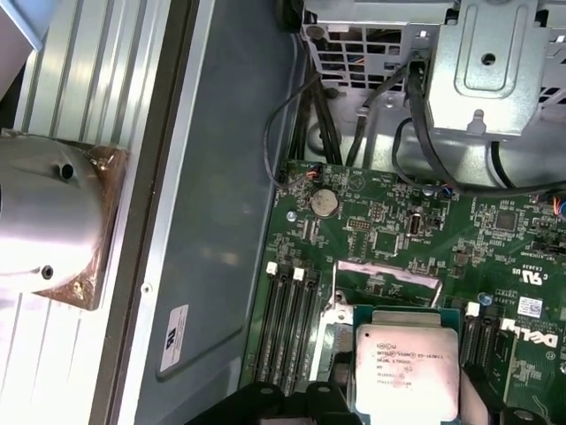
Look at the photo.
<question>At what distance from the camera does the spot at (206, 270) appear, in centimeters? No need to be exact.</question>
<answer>18 centimeters.</answer>
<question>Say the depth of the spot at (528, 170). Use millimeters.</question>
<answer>242 millimeters.</answer>
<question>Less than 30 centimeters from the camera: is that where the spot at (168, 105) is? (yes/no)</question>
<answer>Yes.</answer>
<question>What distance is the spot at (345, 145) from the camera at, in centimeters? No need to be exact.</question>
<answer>28 centimeters.</answer>
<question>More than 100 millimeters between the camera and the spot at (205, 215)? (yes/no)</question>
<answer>Yes.</answer>
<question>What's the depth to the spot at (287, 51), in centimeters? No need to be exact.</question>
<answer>25 centimeters.</answer>
